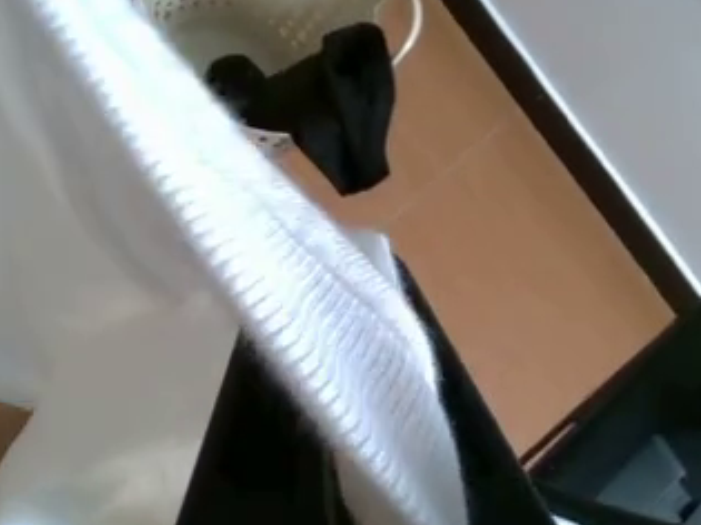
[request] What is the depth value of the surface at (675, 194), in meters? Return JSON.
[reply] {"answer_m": 1.62}
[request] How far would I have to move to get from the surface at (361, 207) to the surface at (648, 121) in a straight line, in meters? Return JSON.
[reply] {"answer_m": 0.61}
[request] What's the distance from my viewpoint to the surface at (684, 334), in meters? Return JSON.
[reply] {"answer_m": 0.51}
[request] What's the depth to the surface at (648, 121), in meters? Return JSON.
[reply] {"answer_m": 1.56}
